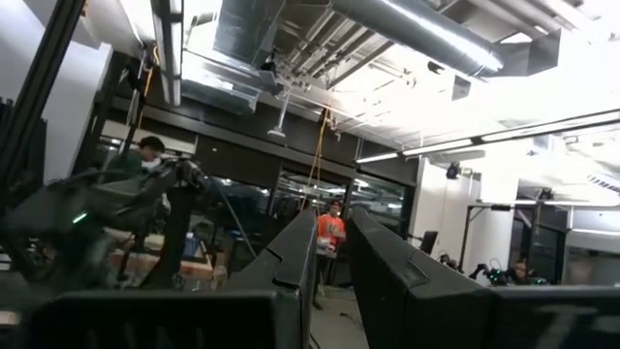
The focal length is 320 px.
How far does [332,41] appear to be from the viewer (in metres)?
3.21

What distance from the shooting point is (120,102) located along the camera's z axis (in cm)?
359.9

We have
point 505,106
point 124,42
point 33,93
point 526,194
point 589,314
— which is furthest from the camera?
point 526,194

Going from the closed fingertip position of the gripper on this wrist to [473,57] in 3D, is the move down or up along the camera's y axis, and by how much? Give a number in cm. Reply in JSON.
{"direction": "up", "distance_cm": 86.4}

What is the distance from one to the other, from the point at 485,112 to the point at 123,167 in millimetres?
3732

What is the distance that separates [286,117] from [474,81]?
2.93 meters

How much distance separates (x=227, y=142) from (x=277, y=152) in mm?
765

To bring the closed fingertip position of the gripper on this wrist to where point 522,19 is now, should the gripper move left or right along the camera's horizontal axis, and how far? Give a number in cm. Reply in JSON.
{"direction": "right", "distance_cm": 153.3}

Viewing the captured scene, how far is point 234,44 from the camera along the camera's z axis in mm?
3301

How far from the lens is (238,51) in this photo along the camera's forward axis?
11.251ft

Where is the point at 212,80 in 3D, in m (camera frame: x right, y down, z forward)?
(-1.251, -1.190, 4.122)

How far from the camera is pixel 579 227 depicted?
4.47 metres

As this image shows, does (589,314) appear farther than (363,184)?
No

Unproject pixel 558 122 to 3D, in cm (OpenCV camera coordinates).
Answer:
(195.8, -38.5, 244.3)

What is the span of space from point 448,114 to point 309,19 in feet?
6.88

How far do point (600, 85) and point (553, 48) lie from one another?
26.09 inches

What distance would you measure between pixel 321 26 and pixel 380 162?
107.70 inches

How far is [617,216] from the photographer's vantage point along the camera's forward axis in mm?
4262

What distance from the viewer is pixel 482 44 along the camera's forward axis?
7.590ft

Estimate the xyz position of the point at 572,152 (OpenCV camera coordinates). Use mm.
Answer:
(3200, -232, 3787)

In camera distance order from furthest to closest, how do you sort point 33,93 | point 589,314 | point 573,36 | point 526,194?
point 526,194 > point 573,36 > point 33,93 > point 589,314

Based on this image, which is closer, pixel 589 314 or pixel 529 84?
pixel 589 314

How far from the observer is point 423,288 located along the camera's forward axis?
5.8 cm

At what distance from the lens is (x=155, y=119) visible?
14.667 feet

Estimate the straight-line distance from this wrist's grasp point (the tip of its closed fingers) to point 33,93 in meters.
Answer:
0.77

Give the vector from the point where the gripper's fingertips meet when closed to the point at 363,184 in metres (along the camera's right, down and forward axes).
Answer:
(0.885, 0.187, 4.997)

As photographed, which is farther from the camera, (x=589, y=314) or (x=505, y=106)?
(x=505, y=106)
